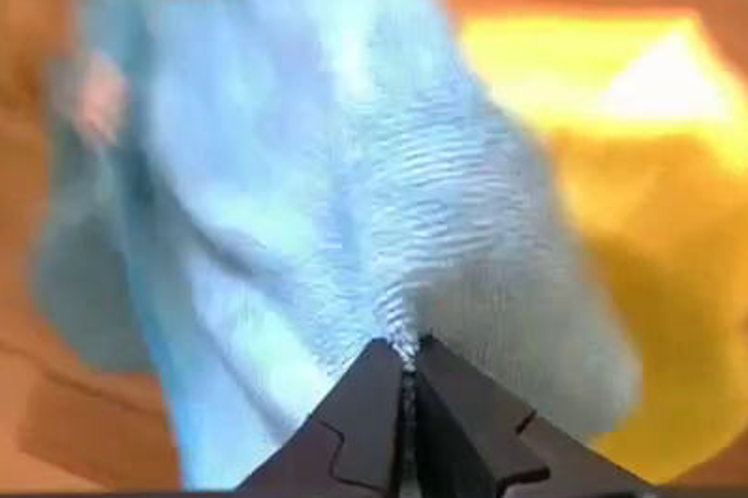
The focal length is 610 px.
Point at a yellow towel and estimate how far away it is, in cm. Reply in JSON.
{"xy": [643, 203], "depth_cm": 15.2}
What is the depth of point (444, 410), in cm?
7.9
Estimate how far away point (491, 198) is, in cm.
12.1
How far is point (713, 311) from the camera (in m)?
0.167
